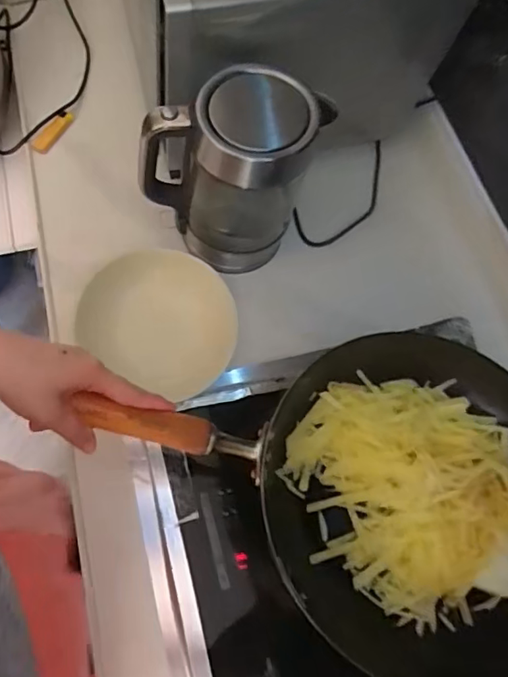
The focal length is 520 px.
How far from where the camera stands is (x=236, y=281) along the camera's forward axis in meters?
0.712

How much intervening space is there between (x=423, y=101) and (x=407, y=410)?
0.444 meters

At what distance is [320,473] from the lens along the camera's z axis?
1.866ft

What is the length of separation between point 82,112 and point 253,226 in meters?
0.347

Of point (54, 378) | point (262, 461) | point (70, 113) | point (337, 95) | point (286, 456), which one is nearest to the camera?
point (54, 378)

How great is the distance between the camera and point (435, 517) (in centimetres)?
55.2

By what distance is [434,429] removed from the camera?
1.885 ft

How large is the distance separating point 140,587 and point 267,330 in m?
0.681

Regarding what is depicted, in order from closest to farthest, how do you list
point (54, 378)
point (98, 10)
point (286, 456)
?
point (54, 378)
point (286, 456)
point (98, 10)

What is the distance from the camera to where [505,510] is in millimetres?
562

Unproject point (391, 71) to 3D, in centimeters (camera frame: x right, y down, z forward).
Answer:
(16.4, -33.1, 64.0)

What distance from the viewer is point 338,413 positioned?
1.868 feet

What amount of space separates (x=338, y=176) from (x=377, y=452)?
1.154 feet

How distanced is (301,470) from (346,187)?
0.374m

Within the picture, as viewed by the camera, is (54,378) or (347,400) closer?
(54,378)

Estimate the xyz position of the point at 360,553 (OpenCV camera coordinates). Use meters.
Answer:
(0.098, 0.206, 0.554)

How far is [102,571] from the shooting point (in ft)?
3.574

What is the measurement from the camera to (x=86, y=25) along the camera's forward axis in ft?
3.025

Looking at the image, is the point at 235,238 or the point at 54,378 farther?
the point at 235,238

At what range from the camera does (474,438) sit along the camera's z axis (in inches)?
22.85

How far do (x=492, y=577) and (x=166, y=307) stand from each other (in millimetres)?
437

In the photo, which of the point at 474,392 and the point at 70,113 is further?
the point at 70,113

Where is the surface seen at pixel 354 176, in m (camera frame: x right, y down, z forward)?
(0.129, -0.219, 0.698)
